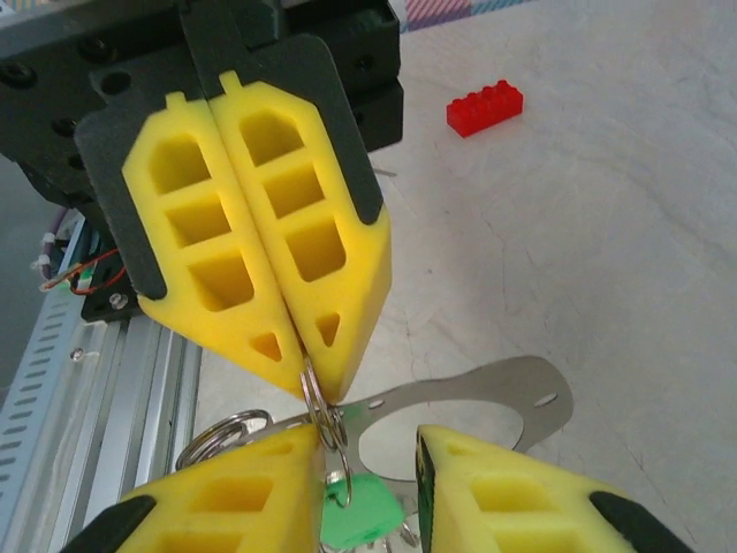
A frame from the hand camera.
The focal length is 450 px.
- How far from the camera would you say point (704,277) is?
- Measured from the camera, point (704,277) is 0.289 meters away.
- From the camera, how far is point (455,118)?
- The estimated depth of point (455,118) from the camera is 0.415 meters.
- checking depth order, point (394,456) or point (589,145) nearer the camera?
- For point (394,456) versus point (589,145), closer to the camera is point (394,456).
- farther from camera: point (646,169) or point (222,497)?
- For point (646,169) versus point (222,497), the deeper object is point (646,169).
